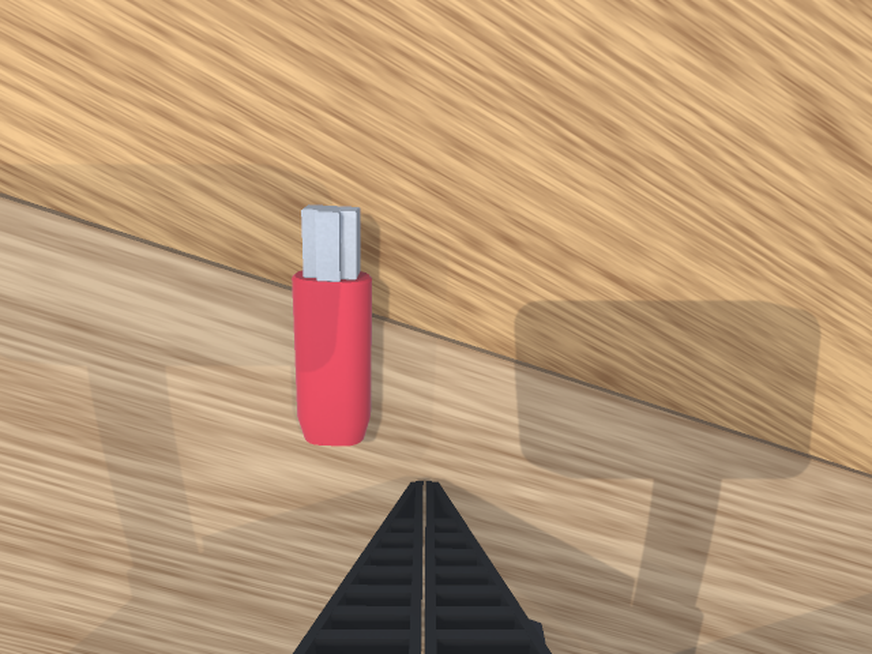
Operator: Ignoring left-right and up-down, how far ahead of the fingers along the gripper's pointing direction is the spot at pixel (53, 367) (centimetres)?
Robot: 0.6 centimetres
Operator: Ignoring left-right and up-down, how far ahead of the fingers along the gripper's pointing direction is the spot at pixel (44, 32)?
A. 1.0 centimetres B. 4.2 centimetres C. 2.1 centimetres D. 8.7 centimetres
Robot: A. 1.0 centimetres
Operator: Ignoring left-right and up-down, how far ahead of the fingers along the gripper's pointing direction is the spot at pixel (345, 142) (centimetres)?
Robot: 0.9 centimetres
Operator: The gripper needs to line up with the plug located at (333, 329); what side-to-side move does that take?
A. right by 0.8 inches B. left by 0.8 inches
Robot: B. left by 0.8 inches
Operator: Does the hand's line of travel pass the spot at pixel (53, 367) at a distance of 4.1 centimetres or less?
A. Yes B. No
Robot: B. No
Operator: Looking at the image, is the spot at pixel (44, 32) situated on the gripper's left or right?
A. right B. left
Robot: B. left
